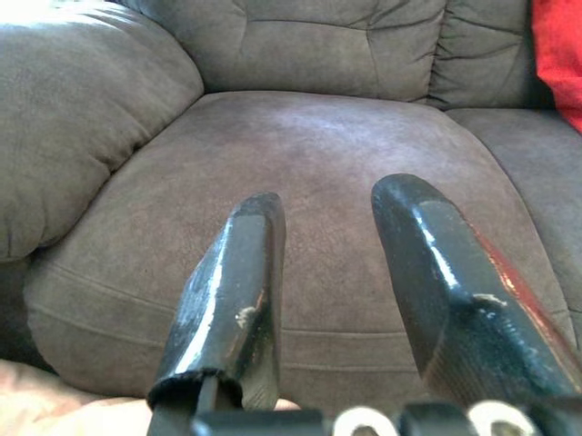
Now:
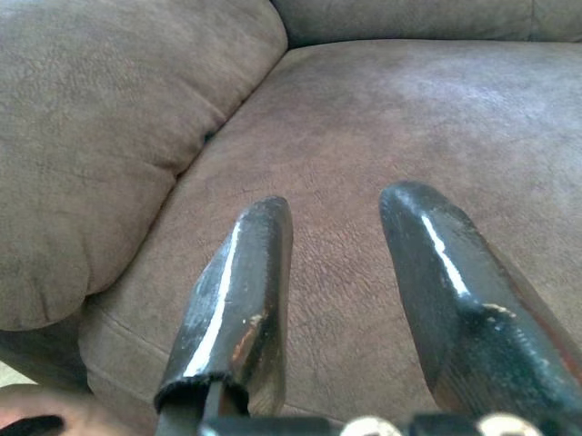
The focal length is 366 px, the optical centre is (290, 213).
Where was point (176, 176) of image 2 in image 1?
[111, 172]
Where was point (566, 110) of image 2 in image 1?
[382, 136]
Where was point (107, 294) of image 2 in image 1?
[52, 250]
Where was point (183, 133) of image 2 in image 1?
[117, 140]
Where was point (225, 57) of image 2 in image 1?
[151, 92]
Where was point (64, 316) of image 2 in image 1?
[21, 255]
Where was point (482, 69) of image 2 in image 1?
[337, 112]
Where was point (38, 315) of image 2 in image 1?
[4, 249]
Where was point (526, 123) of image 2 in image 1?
[356, 142]
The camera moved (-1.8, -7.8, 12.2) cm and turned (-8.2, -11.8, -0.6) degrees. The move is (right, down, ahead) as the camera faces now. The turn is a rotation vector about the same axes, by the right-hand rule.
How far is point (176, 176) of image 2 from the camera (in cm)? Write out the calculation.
Same point in image 1: (111, 172)
Lens distortion: small
Without the rotation = (111, 172) rotated by (8.2, 11.8, 0.6) degrees = (194, 121)
Parallax in y = 121 − 176 = -55 px
Pixels from centre = 121 − 213 = -92 px
Depth = (focal length × move down − pixels from centre × move ahead) / parallax = (366 × (-7.8) − (-92) × 12.2) / (-55) = (-2854.8 − (-1122.4)) / (-55) = -1732.4 / (-55) = 31.5 cm
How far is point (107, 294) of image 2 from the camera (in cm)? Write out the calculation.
Same point in image 1: (52, 250)
Lens distortion: small
Without the rotation = (52, 250) rotated by (8.2, 11.8, 0.6) degrees = (148, 194)
Parallax in y = 194 − 294 = -100 px
Pixels from centre = 194 − 213 = -19 px
Depth = (focal length × move down − pixels from centre × move ahead) / parallax = (366 × (-7.8) − (-19) × 12.2) / (-100) = (-2854.8 − (-231.8)) / (-100) = -2623 / (-100) = 26.2 cm
